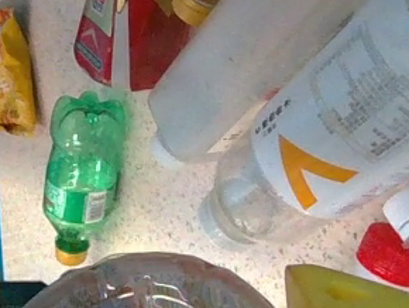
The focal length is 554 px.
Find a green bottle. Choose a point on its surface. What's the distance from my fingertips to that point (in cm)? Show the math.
Where the fingertips would meet: at (144, 293), depth ~ 9.3 cm
Green bottle: at (82, 174), depth ~ 45.5 cm
Forward = object depth - fingertip depth = 45.5 - 9.3 = 36.2 cm
Right of the fingertips ~ -4.5 cm
Down from the fingertips ~ 3.7 cm
Distance = sqrt(forward**2 + right**2 + down**2) = sqrt(36.2**2 + (-4.5)**2 + 3.7**2) = 36.7 cm
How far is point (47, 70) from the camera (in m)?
0.588
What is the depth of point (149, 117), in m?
0.446
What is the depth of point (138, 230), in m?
0.472
